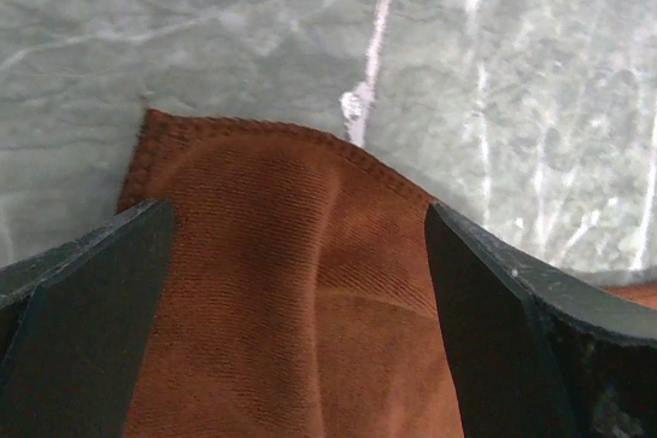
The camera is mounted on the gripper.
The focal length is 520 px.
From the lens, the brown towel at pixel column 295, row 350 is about 17 cm away.
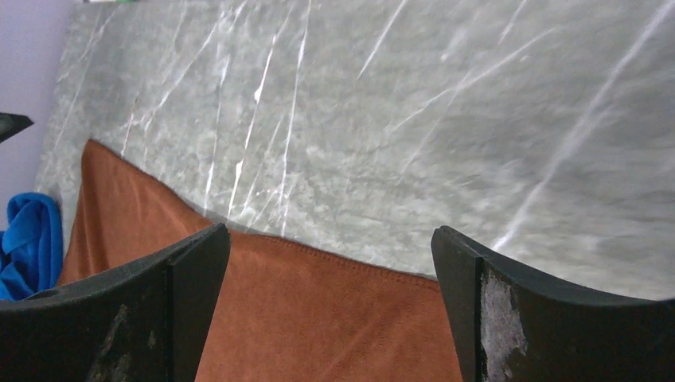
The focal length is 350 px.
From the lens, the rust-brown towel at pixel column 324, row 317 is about 26 cm away.
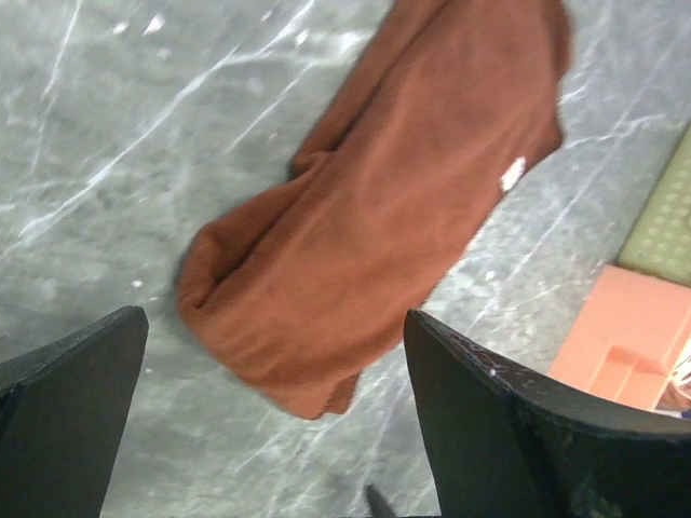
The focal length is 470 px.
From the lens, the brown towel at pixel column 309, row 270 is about 23 cm away.
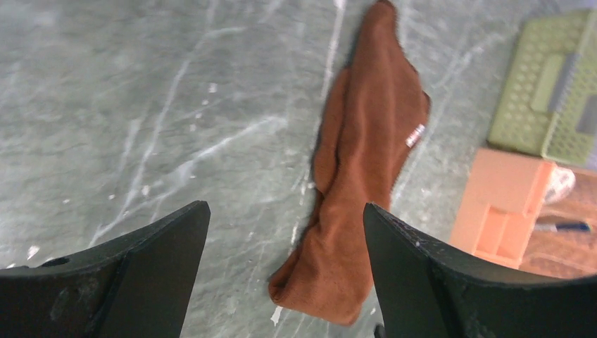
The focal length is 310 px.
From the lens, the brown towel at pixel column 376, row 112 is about 27 cm away.
